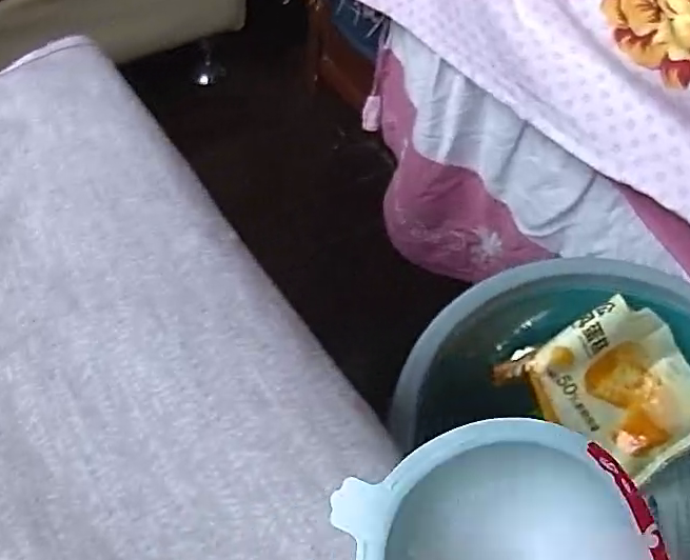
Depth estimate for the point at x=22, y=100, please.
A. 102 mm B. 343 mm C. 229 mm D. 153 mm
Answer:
B
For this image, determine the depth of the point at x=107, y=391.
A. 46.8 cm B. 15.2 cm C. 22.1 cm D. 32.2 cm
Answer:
C
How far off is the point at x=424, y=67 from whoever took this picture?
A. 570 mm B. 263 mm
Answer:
A
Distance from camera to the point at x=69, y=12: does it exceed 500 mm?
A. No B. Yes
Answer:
B
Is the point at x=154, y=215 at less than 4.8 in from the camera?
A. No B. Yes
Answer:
A
